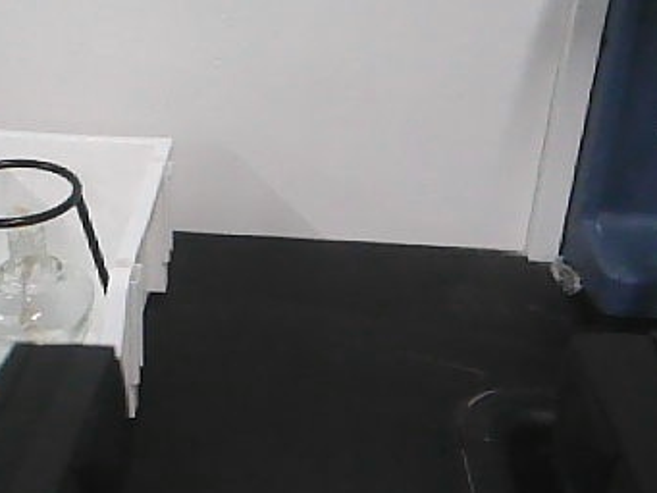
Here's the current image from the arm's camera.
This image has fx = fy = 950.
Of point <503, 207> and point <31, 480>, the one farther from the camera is point <503, 207>.
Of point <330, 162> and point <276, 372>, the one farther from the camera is point <330, 162>.
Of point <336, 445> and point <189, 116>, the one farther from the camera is point <189, 116>.
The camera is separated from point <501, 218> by 786mm.
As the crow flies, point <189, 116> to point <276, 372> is 219mm.
